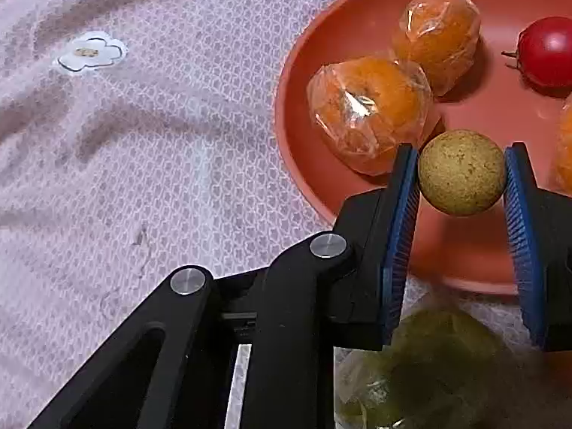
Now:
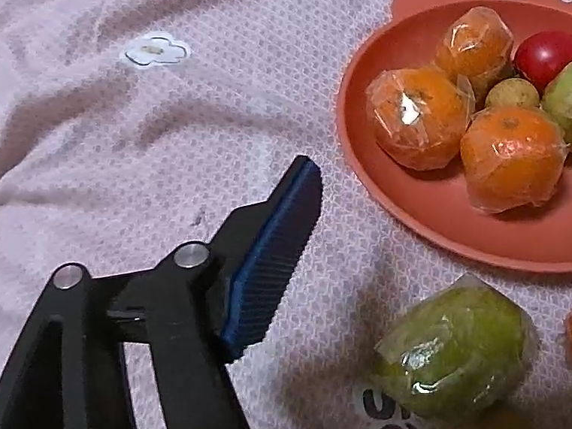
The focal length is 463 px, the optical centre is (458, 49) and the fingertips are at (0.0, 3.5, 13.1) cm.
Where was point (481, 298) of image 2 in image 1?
[443, 322]
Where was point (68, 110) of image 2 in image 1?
[9, 125]
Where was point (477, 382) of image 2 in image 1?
[440, 418]
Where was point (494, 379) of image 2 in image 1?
[460, 413]
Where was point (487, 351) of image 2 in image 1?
[448, 383]
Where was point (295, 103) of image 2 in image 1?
[234, 101]
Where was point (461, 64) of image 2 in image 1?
[421, 49]
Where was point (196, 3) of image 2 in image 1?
out of view
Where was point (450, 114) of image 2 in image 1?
[402, 112]
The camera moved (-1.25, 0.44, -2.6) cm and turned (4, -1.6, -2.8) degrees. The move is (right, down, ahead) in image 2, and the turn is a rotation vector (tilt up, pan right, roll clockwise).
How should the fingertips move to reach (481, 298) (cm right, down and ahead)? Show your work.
Match in image 1: (443, 322)
Lens distortion: too large to triangulate
Estimated depth ≈ 13.4 cm
Right of the camera ≈ 0.7 cm
Down from the camera ≈ 8.0 cm
Offset = (right, down, depth) - fingertips = (0.7, 8.0, 13.4) - (0.0, 3.5, 13.1) = (0.7, 4.5, 0.3) cm
Is that point where the fingertips would close? no
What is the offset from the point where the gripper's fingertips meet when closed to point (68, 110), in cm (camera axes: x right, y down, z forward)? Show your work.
Match in image 1: (9, 125)
Lens distortion: too large to triangulate
Estimated depth ≈ 15.5 cm
Right of the camera ≈ -17.9 cm
Down from the camera ≈ 2.8 cm
Offset = (right, down, depth) - fingertips = (-17.9, 2.8, 15.5) - (0.0, 3.5, 13.1) = (-17.9, -0.7, 2.4) cm
Is that point where the fingertips would close? no
